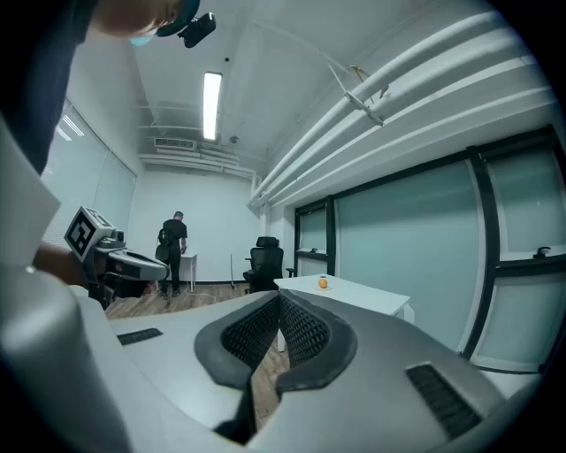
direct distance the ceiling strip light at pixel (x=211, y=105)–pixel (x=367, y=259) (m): 2.78
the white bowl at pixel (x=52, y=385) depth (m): no white bowl visible
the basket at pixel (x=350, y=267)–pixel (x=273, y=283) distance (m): no basket in view
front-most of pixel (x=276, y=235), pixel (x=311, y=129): pixel (x=311, y=129)
